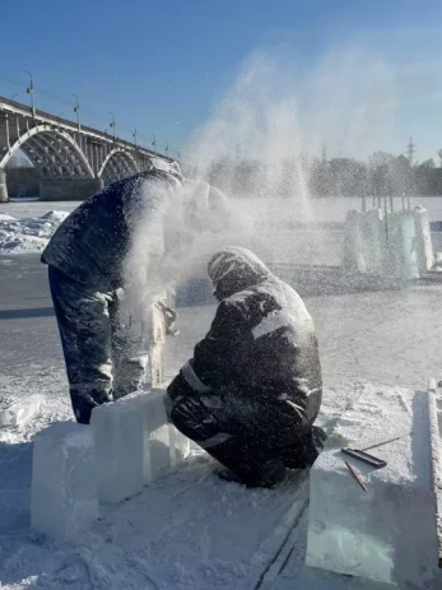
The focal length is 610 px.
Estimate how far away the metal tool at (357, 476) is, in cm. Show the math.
Edge pixels: (345, 461), (367, 491)
True span parallel to the image plane ~ 16.2 cm
Span in the image = sqrt((367 - 345)**2 + (491 - 461)**2) = 37 px
Distance from the camera = focal length * true span / span in the image = 610 * 16.2 / 37 = 267.1 cm
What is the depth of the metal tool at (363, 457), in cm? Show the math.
Edge pixels: (343, 448), (385, 467)
True span parallel to the image plane ~ 20.8 cm
Span in the image = sqrt((385 - 343)**2 + (467 - 448)**2) = 46 px
Distance from the camera = focal length * true span / span in the image = 610 * 20.8 / 46 = 275.8 cm
